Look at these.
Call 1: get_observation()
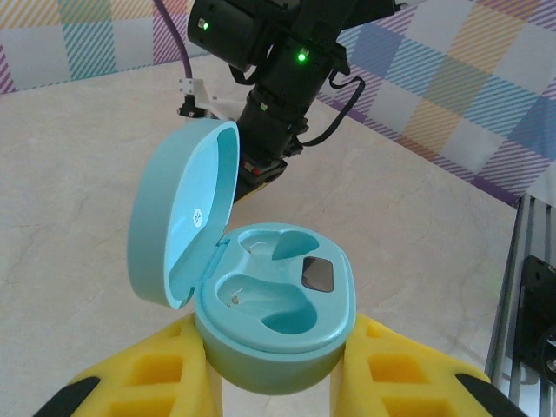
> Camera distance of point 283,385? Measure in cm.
7.1
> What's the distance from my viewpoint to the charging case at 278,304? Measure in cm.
8.5
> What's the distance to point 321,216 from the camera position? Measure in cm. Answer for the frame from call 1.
46.4
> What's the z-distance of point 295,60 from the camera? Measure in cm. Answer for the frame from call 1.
28.5
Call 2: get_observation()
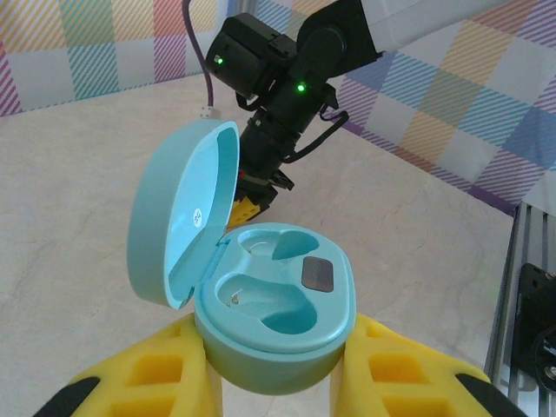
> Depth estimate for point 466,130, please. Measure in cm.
67.4
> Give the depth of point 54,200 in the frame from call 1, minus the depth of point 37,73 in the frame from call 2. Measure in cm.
-15.4
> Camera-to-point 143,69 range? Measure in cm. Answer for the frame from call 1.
64.9
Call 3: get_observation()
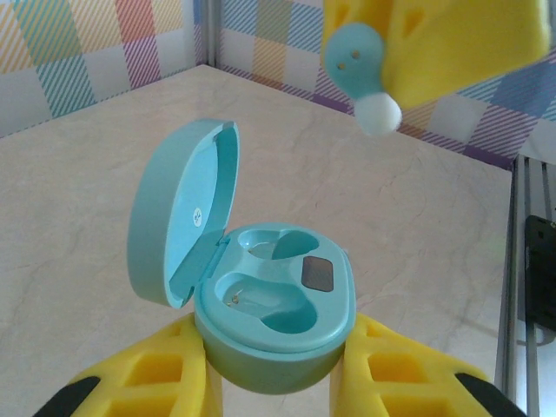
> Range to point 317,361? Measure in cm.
6.8
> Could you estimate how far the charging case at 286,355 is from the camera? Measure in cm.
6.7
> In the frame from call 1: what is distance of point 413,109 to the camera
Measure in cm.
71.2
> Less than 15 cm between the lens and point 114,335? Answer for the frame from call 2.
no
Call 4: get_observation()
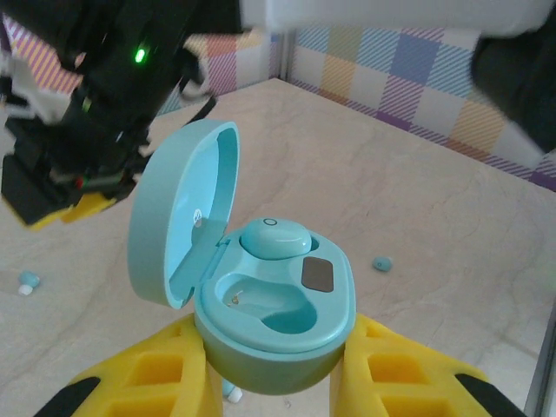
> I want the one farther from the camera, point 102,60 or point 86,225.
point 86,225
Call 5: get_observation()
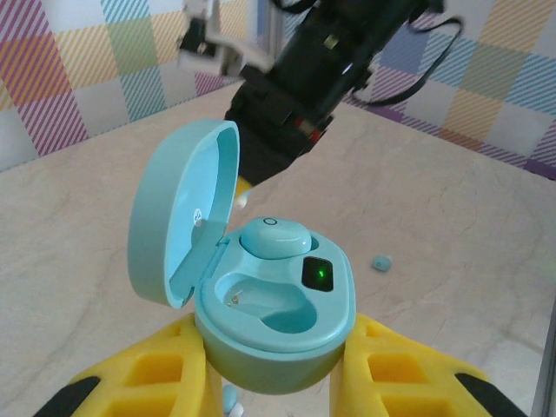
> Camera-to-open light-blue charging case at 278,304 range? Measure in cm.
8.4
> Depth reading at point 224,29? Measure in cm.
76.7
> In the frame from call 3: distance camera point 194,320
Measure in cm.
8.0
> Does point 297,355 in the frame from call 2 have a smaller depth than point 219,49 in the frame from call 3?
yes
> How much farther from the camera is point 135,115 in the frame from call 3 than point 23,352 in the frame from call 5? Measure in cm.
29.3
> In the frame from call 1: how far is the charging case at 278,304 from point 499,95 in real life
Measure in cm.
71.3
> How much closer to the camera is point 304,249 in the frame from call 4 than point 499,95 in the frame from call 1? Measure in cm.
51.6
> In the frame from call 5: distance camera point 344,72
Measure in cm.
22.6
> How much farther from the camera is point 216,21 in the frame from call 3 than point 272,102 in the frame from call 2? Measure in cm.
47.1
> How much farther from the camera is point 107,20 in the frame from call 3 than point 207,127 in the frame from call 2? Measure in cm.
52.2
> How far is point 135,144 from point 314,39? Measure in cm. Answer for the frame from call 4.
73.1
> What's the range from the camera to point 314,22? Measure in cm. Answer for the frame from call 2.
29.1
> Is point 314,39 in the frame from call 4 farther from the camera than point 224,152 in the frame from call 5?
yes
